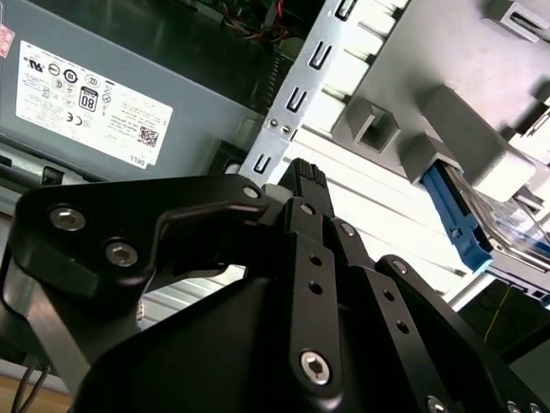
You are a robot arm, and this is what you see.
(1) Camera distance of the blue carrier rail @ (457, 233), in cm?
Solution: 26.4 centimetres
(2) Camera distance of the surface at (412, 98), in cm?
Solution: 33.7 centimetres
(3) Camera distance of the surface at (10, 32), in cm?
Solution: 18.0 centimetres
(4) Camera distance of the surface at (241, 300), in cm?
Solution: 8.2 centimetres
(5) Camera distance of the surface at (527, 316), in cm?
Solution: 163.3 centimetres
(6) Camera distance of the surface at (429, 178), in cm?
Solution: 32.8 centimetres
